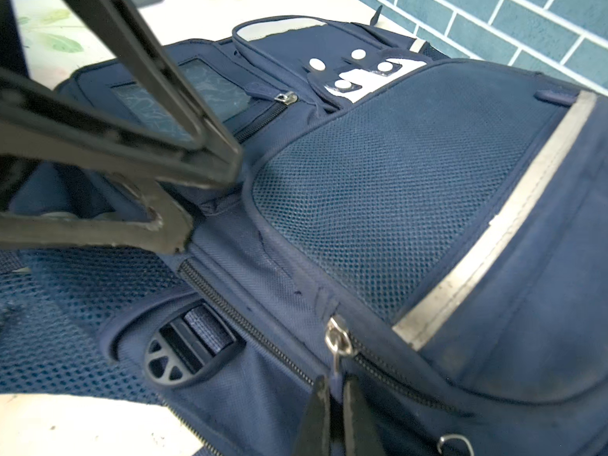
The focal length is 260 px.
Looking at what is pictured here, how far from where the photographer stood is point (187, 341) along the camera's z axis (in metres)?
0.13

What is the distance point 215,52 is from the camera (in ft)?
0.86

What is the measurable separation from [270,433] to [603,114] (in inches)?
9.36

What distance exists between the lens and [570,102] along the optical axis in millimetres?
145

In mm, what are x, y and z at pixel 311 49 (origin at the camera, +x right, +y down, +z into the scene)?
(10, -172, 278)

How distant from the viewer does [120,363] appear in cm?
13.7

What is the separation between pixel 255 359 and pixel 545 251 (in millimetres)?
129

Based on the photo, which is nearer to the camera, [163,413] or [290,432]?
[290,432]

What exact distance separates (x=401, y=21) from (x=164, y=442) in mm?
670

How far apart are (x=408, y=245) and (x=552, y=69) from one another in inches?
19.17

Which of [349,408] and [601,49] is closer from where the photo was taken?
[349,408]

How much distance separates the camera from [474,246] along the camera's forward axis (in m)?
0.09

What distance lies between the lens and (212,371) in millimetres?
125

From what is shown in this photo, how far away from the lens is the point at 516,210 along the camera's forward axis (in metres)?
0.10

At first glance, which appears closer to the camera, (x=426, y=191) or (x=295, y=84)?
(x=426, y=191)

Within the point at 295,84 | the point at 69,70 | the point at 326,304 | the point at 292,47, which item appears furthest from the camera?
the point at 69,70

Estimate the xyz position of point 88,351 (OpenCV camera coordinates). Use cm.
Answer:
(-11.3, 6.2, 15.1)

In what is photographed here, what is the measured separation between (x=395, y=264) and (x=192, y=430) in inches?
4.41

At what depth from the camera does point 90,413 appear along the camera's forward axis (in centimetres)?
14.9

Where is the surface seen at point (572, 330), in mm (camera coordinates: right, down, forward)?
(90, 32, 77)

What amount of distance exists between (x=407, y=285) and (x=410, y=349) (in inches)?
0.79

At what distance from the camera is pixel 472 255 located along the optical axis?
3.51 inches

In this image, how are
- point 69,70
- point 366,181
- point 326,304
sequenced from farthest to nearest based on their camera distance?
1. point 69,70
2. point 366,181
3. point 326,304
